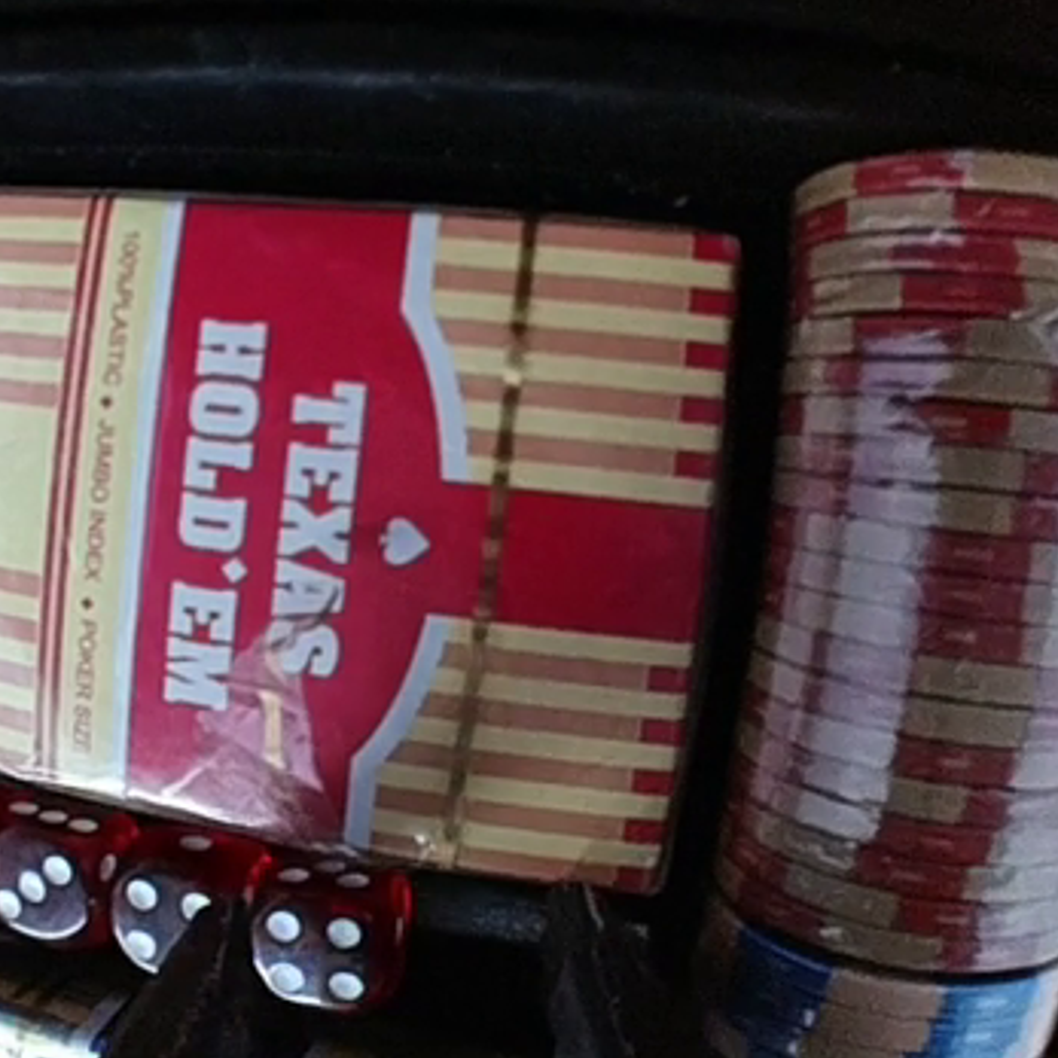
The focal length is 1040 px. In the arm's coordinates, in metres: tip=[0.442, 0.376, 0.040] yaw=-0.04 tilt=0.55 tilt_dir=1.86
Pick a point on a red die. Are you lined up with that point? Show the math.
Red die: pixel (330, 919)
Going straight down, the gripper lands at: (414, 915)
Offset right in the image ≈ -0.008 m
Offset up in the image ≈ 0.000 m
Image right, in the arm's axes = (cos(yaw), sin(yaw)) = (cos(-0.04), sin(-0.04)) = (0.999, -0.040)
Image up, in the arm's axes = (-sin(yaw), cos(yaw)) = (0.040, 0.999)
Move = offset right · image right + offset up · image up = -0.008 · (0.999, -0.040) + 0.000 · (0.040, 0.999) = (-0.008, 0.000) m
Target = tip + move = (0.442, 0.376) + (-0.008, 0.000) = (0.434, 0.376) m
Distance to move = √((-0.008)² + 0.000²) = 0.008 m
Lined up (within 0.02 m)? 0.008 < 0.02, so yes
